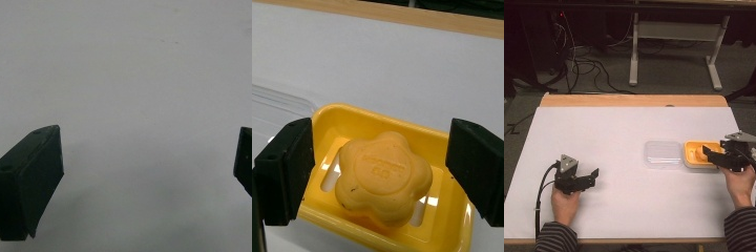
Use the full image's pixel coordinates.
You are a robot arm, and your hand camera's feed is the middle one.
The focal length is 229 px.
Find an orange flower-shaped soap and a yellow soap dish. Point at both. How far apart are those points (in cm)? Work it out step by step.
Orange flower-shaped soap: at (383, 175), depth ≈ 14.1 cm
Yellow soap dish: at (454, 225), depth ≈ 14.1 cm
Gap across the image ≈ 5.3 cm
Depth gap = 14.1 - 14.1 = 0.0 cm
Straight-line distance = √(gap across the image² + depth gap²) = √(5.3² + 0.0²) = 5.3 cm
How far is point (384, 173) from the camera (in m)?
0.141
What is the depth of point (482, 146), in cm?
7.8
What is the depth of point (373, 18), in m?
0.348
